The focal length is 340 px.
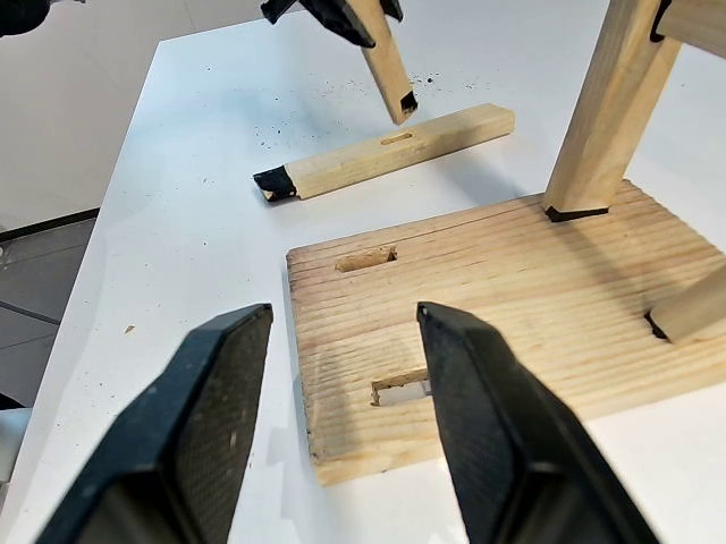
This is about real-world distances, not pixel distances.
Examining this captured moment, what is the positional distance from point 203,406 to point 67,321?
0.25 m

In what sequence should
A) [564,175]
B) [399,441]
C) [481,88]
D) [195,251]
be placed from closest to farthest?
[399,441]
[564,175]
[195,251]
[481,88]

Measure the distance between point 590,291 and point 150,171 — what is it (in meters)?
0.40

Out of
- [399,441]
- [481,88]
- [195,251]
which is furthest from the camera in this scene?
[481,88]

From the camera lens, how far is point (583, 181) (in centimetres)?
19.7

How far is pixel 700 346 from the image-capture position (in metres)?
0.15

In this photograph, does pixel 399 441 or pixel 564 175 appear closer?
pixel 399 441

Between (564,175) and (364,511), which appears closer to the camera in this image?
(364,511)

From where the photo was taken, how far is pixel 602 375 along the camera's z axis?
146mm

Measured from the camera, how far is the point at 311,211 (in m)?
0.28

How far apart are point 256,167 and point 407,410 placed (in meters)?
0.28

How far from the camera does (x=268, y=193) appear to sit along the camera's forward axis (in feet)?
0.94

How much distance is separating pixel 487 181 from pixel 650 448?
8.15 inches

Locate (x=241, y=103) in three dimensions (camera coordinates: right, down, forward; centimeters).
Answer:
(-14.8, -23.8, 43.8)

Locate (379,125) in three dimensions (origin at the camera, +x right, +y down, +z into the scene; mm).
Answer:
(23, -174, 361)

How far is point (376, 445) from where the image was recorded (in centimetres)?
14.1

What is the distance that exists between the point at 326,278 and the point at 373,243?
0.04 m

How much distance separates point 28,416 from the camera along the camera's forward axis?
20.1 cm

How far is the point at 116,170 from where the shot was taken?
0.37m

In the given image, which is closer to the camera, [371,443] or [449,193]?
[371,443]

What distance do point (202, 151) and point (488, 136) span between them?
29.2cm

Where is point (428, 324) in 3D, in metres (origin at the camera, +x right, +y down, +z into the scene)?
(0.020, 0.009, 0.097)

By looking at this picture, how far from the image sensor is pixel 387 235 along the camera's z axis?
22.0 centimetres
